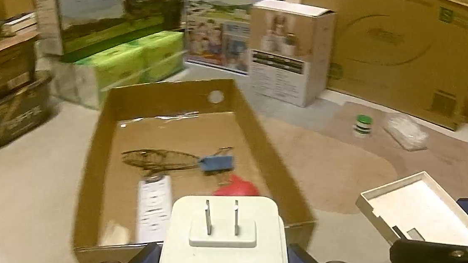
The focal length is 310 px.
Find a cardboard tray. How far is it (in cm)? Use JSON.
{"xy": [180, 116], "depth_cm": 52.6}
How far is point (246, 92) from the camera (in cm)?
62.2
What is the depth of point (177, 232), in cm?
13.6
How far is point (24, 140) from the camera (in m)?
0.477
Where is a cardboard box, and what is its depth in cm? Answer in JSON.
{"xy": [291, 35], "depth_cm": 50.9}
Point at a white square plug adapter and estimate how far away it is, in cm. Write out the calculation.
Location: (224, 260)
Opposite edges: (160, 257), (287, 258)
Size in pixels = sqrt((287 - 160)^2 + (258 - 257)^2) = 127 px
Real size: about 5.3 cm
Depth = focal length * real size / size in pixels = 310 * 5.3 / 127 = 12.9 cm
